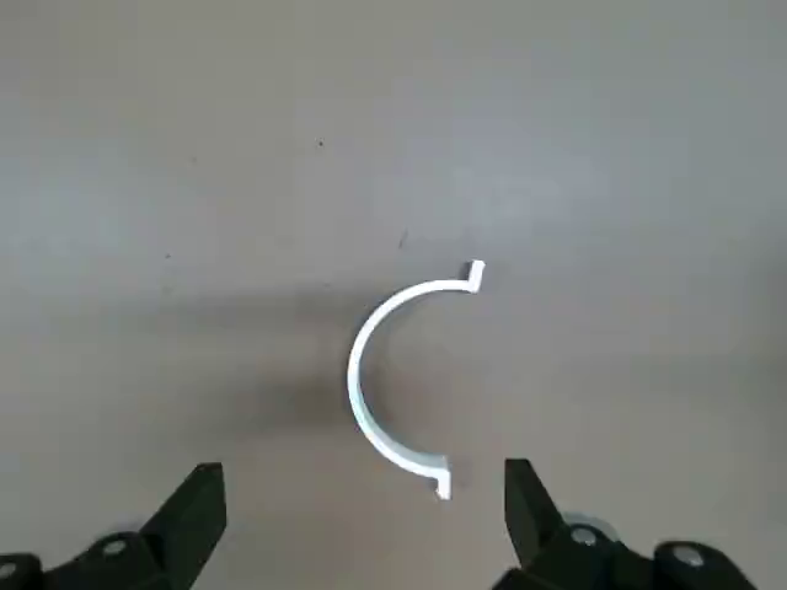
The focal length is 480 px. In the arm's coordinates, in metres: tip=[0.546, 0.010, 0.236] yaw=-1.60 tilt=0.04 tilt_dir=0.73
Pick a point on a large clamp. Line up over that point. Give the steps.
Large clamp: pixel (354, 375)
Where the gripper would land: (393, 339)
Gap right in the image ≈ -0.030 m
Gap up in the image ≈ -0.027 m
Image right, in the arm's axes = (cos(yaw), sin(yaw)) = (cos(-1.60), sin(-1.60)) = (-0.029, -1.000)
Image up, in the arm's axes = (-sin(yaw), cos(yaw)) = (1.000, -0.029)
Move = gap right · image right + gap up · image up = -0.030 · (-0.029, -1.000) + (-0.027) · (1.000, -0.029) = (-0.026, 0.031) m
Goal = tip + move = (0.546, 0.010) + (-0.026, 0.031) = (0.520, 0.041) m
Length of the move = √((-0.026)² + 0.031²) = 0.040 m
Lined up already (within 0.02 m)? 0.040 ≥ 0.02, so no
